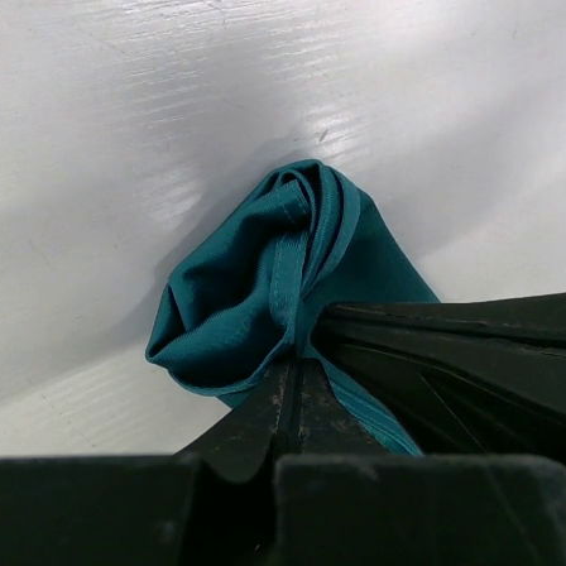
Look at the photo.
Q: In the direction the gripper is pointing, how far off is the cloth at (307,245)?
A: 0.019 m or so.
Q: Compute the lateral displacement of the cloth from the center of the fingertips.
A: 0.003 m to the right or so.
